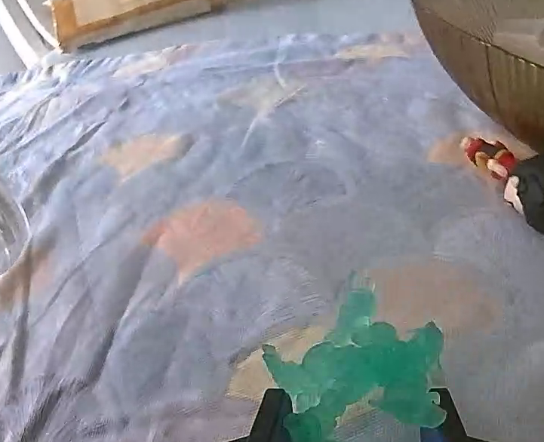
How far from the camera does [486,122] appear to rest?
236 millimetres

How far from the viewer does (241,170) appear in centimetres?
23.4

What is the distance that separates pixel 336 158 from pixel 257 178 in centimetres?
4.0

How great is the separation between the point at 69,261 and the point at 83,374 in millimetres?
66

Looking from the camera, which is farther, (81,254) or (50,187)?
(50,187)

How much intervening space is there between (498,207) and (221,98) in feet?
0.620

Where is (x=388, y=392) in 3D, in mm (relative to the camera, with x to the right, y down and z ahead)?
(28, 42, 107)

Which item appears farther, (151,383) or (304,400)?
(151,383)

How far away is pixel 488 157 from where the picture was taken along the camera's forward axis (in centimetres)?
18.9

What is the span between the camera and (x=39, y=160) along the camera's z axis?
0.288m

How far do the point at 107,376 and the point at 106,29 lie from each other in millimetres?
426

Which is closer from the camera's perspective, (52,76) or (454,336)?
(454,336)

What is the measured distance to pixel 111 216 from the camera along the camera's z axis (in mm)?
226

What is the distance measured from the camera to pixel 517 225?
0.176 metres

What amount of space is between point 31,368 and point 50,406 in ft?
0.074

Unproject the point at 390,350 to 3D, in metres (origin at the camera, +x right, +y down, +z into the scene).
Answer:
(0.030, 0.033, 0.114)

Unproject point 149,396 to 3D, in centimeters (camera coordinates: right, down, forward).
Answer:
(-4.3, 5.8, 14.7)

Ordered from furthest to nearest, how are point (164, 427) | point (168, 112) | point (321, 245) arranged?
point (168, 112)
point (321, 245)
point (164, 427)

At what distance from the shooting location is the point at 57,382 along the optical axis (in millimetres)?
157

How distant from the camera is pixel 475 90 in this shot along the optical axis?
17.7cm

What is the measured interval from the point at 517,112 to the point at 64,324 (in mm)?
199

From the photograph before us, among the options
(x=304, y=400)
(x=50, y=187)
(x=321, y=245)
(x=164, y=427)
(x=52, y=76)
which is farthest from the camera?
(x=52, y=76)

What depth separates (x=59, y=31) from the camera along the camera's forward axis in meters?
0.456
